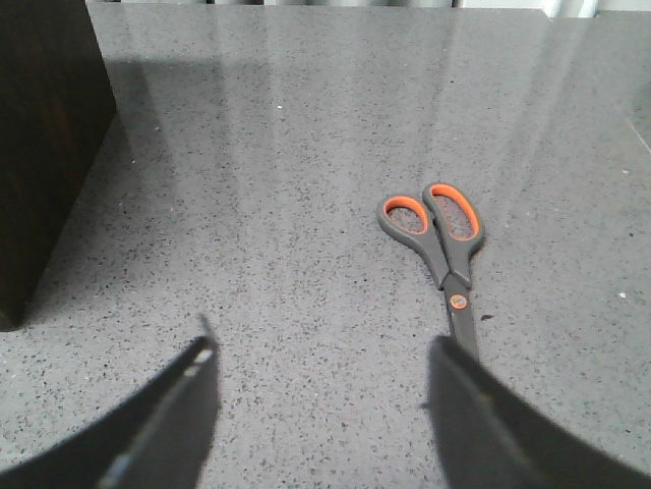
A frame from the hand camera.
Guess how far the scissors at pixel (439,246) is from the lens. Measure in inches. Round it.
About 14 in

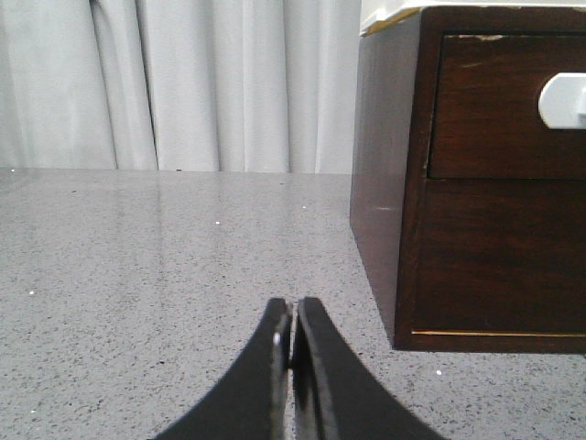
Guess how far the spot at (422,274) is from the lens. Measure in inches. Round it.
About 11 in

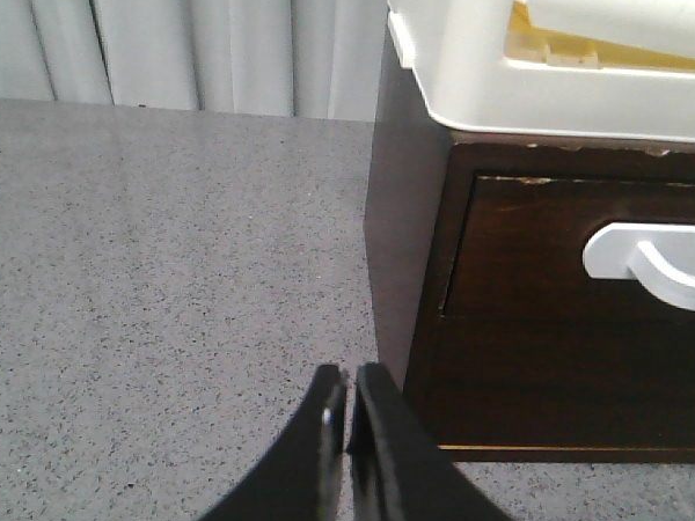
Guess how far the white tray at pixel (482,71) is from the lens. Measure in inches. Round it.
About 8 in

